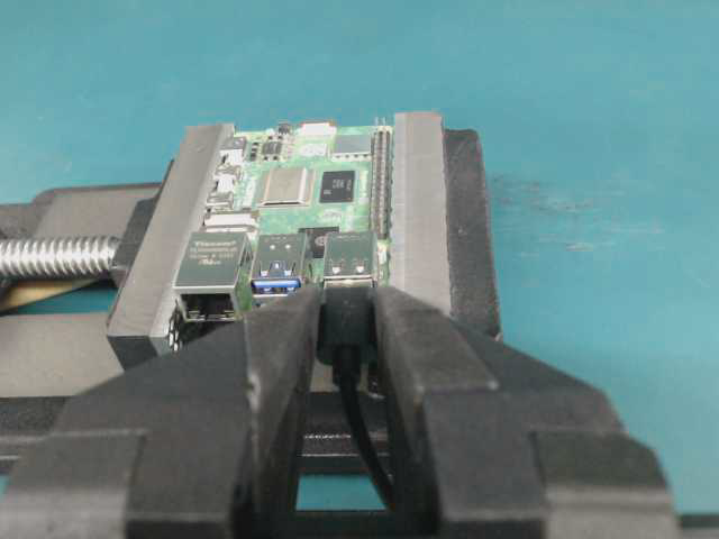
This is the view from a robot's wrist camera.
[request] Is the circuit board near <299, 197> at a shallower depth than the USB plug near <348, 308>?
[reply] No
[request] Would the vise near <451, 226> be farther from the viewpoint than the spot at pixel <572, 286>?
[reply] No
[request] Identify the one closer to the camera: the spot at pixel <497, 133> or the spot at pixel <597, 375>.
[reply] The spot at pixel <597, 375>
